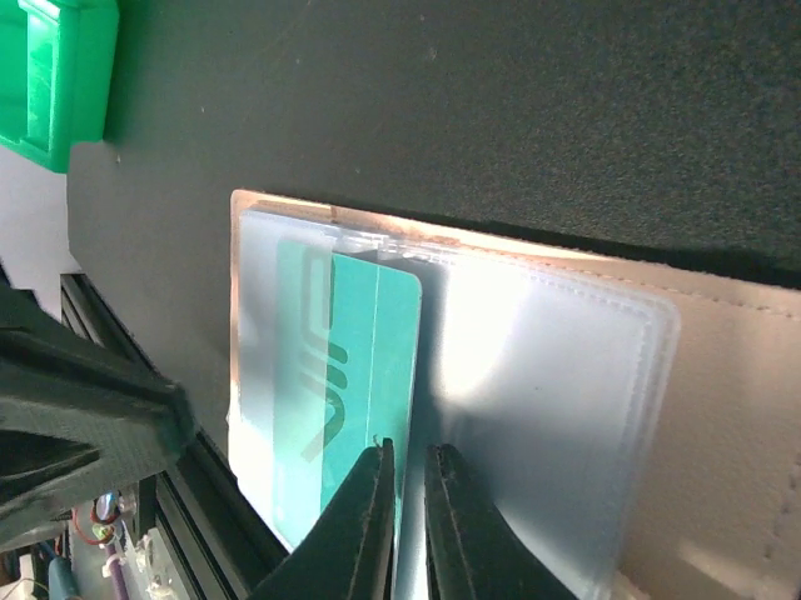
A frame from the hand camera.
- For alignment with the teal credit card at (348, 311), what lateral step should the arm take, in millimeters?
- Something like 14 millimeters left.
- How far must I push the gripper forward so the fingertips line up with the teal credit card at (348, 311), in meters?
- About 0.025 meters.
